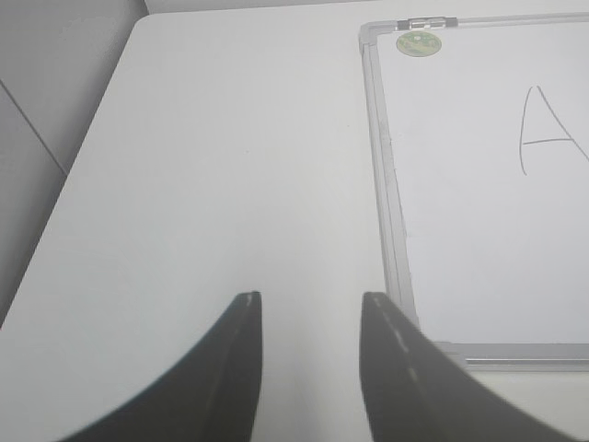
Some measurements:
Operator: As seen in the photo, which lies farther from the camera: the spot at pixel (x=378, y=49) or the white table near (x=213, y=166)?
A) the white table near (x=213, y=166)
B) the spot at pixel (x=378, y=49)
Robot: B
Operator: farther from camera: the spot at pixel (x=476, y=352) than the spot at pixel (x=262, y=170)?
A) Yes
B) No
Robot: B
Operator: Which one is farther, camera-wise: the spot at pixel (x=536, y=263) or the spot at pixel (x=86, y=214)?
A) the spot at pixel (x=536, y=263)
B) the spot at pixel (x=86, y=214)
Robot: B
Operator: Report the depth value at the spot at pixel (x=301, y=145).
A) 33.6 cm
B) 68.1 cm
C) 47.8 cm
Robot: C
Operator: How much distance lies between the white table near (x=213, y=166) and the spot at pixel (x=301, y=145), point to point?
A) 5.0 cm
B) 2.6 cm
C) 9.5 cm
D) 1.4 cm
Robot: C
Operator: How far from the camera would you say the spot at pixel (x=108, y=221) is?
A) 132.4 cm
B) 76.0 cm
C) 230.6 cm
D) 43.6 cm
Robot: D
